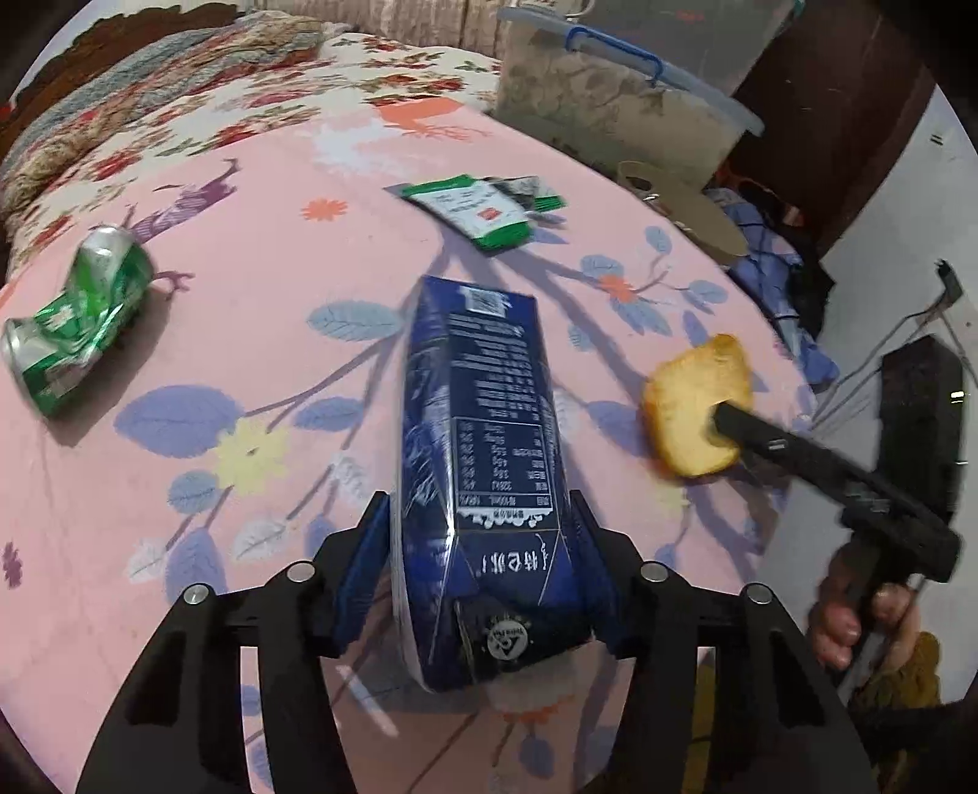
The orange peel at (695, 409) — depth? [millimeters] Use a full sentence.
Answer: The z-distance from the camera to the orange peel at (695, 409) is 164 mm.
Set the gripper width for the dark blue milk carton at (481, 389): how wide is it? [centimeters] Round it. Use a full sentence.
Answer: The physical width of the dark blue milk carton at (481, 389) comes out to 4 cm.
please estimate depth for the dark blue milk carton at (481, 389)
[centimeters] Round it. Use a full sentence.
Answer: From where the picture was taken, the dark blue milk carton at (481, 389) is about 10 cm away.
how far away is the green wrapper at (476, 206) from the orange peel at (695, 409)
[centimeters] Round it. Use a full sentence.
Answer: The distance of the orange peel at (695, 409) from the green wrapper at (476, 206) is about 19 cm.
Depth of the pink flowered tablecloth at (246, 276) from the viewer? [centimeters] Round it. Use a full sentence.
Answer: Along the camera's viewing axis, the pink flowered tablecloth at (246, 276) is 17 cm out.
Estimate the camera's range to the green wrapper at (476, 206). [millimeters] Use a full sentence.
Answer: The green wrapper at (476, 206) appears at a camera distance of 233 mm.
